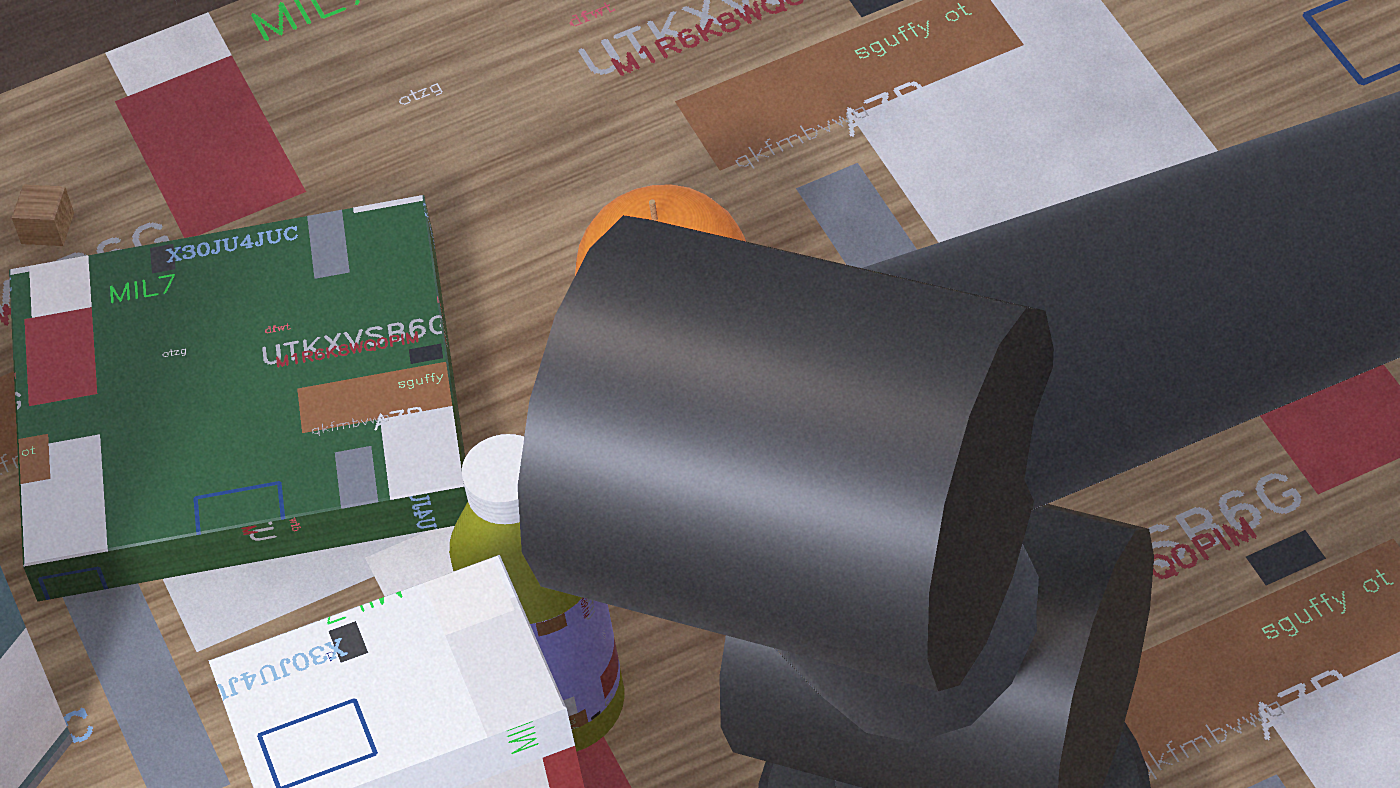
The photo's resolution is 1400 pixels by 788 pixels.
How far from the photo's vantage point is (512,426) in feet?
4.965

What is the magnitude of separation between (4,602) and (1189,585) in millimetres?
446

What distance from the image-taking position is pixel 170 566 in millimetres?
1476

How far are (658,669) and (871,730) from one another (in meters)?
0.225

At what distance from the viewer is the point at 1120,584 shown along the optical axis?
123.0cm

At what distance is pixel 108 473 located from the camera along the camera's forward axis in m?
1.486

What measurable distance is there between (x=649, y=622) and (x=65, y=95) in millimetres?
399

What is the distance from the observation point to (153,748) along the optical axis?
4.700ft

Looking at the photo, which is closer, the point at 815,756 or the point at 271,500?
the point at 815,756

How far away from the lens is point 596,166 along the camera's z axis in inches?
62.87

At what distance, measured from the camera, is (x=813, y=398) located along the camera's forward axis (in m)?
0.984

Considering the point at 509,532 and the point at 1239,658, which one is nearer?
the point at 509,532

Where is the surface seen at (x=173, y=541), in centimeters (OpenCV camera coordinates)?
(-20.6, 5.8, 146.4)

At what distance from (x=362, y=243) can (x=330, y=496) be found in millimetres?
130

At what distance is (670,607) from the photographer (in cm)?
102.5

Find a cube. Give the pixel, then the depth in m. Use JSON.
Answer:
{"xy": [43, 215], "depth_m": 1.585}

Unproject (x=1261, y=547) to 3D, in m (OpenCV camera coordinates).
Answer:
(0.216, 0.059, 1.441)

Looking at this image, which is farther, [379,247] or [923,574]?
[379,247]
